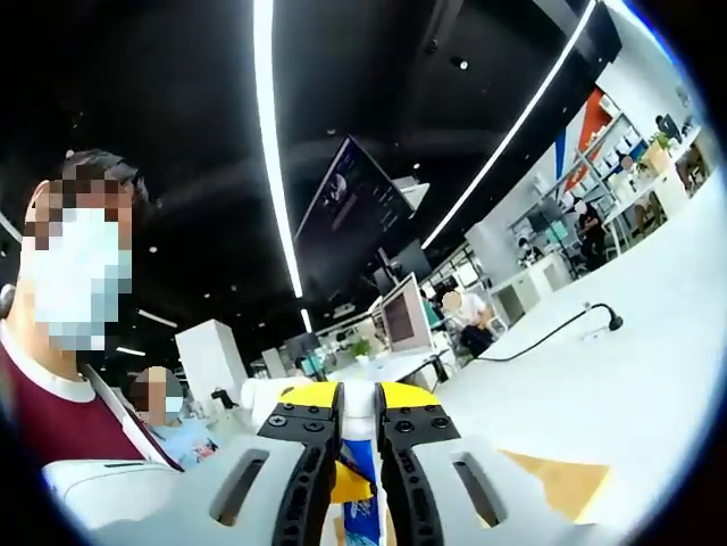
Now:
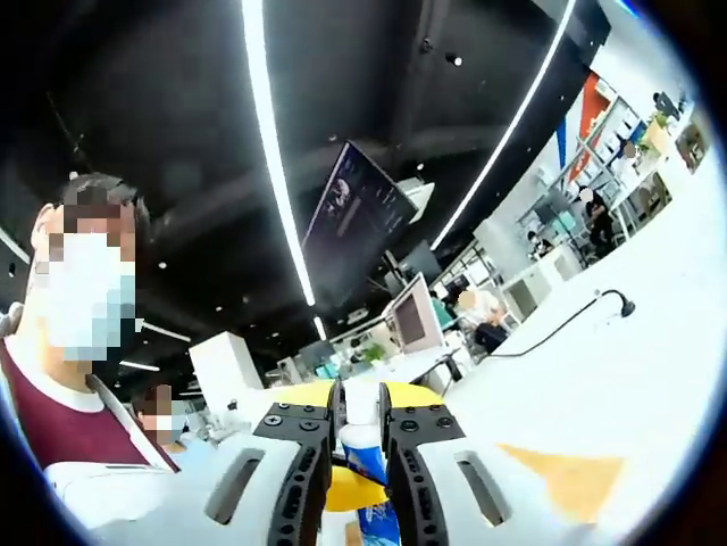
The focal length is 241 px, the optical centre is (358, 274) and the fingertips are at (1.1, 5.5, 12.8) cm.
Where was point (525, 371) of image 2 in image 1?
[510, 376]
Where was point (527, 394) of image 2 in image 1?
[509, 399]
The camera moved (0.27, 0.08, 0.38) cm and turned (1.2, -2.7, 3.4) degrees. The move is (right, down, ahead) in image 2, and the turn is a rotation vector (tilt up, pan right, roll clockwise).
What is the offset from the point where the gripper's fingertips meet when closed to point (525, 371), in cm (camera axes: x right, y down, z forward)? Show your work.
Match in image 1: (510, 376)
Lens distortion: too large to triangulate
Depth by eye ≈ 23.1 cm
Right of the camera ≈ 20.9 cm
Down from the camera ≈ 12.1 cm
Offset = (right, down, depth) − fingertips = (20.9, 12.1, 23.1) − (1.1, 5.5, 12.8) = (19.8, 6.6, 10.3) cm
Between the fingers? no
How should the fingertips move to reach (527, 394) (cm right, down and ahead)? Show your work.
Match in image 1: (509, 399)
Lens distortion: too large to triangulate
Depth by eye ≈ 17.5 cm
Right of the camera ≈ 16.9 cm
Down from the camera ≈ 11.9 cm
Offset = (right, down, depth) − fingertips = (16.9, 11.9, 17.5) − (1.1, 5.5, 12.8) = (15.8, 6.4, 4.7) cm
Between the fingers? no
